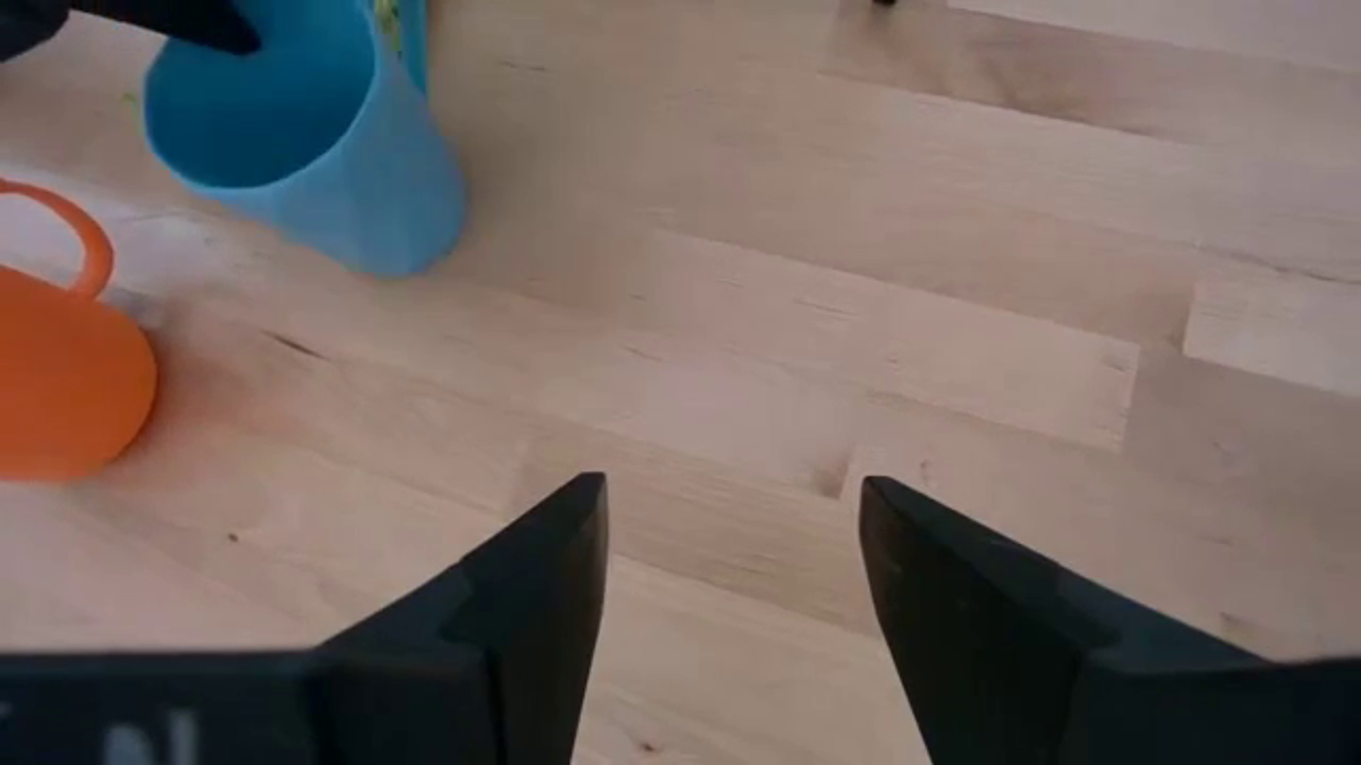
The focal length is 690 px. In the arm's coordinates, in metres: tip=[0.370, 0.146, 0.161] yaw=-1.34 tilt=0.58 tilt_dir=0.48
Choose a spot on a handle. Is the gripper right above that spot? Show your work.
Handle: at (96, 268)
Going straight down, the gripper lands at: (777, 516)
Offset right in the picture ≈ -0.303 m
Offset up in the picture ≈ 0.108 m
Picture right, in the arm's axes = (cos(yaw), sin(yaw)) = (cos(-1.34), sin(-1.34)) = (0.229, -0.973)
Picture up, in the arm's axes = (-sin(yaw), cos(yaw)) = (0.973, 0.229)
Move = offset right · picture right + offset up · picture up = -0.303 · (0.229, -0.973) + 0.108 · (0.973, 0.229) = (0.036, 0.320) m
Target = tip + move = (0.370, 0.146) + (0.036, 0.320) = (0.406, 0.466) m
Distance to move = √(0.036² + 0.320²) = 0.322 m
Lined up (within 0.02 m)? 0.322 ≥ 0.02, so no
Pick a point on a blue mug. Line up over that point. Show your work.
Blue mug: at (290, 128)
Going straight down, the gripper lands at: (777, 516)
Offset right in the picture ≈ -0.203 m
Offset up in the picture ≈ 0.162 m
Picture right, in the arm's axes = (cos(yaw), sin(yaw)) = (cos(-1.34), sin(-1.34)) = (0.229, -0.973)
Picture up, in the arm's axes = (-sin(yaw), cos(yaw)) = (0.973, 0.229)
Move = offset right · picture right + offset up · picture up = -0.203 · (0.229, -0.973) + 0.162 · (0.973, 0.229) = (0.111, 0.235) m
Target = tip + move = (0.370, 0.146) + (0.111, 0.235) = (0.481, 0.381) m
Distance to move = √(0.111² + 0.235²) = 0.260 m
Lined up before the move (within 0.02 m)? 0.260 ≥ 0.02, so no
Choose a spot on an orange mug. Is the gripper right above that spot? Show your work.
Orange mug: at (77, 362)
Going straight down, the gripper lands at: (777, 516)
Offset right in the picture ≈ -0.281 m
Offset up in the picture ≈ 0.060 m
Picture right, in the arm's axes = (cos(yaw), sin(yaw)) = (cos(-1.34), sin(-1.34)) = (0.229, -0.973)
Picture up, in the arm's axes = (-sin(yaw), cos(yaw)) = (0.973, 0.229)
Move = offset right · picture right + offset up · picture up = -0.281 · (0.229, -0.973) + 0.060 · (0.973, 0.229) = (-0.006, 0.287) m
Target = tip + move = (0.370, 0.146) + (-0.006, 0.287) = (0.364, 0.433) m
Distance to move = √((-0.006)² + 0.287²) = 0.287 m
Lined up (within 0.02 m)? 0.287 ≥ 0.02, so no
